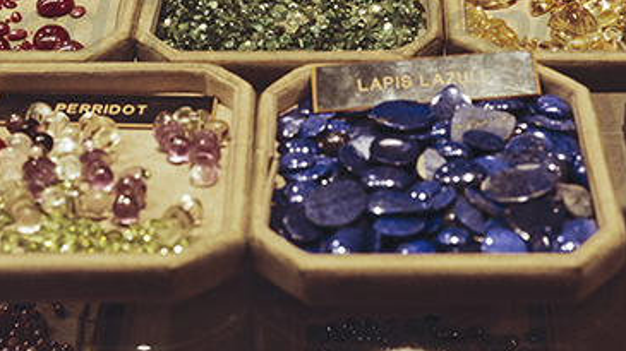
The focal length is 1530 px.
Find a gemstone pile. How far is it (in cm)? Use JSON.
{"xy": [434, 178], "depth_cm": 70.6}
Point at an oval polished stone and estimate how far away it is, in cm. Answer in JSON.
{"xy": [520, 184], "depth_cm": 68.9}
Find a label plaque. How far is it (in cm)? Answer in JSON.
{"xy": [102, 107], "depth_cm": 76.0}
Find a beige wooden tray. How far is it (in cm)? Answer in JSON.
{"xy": [42, 269], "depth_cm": 65.6}
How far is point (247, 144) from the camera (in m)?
0.722
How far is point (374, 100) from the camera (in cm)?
74.7
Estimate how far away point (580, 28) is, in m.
0.804
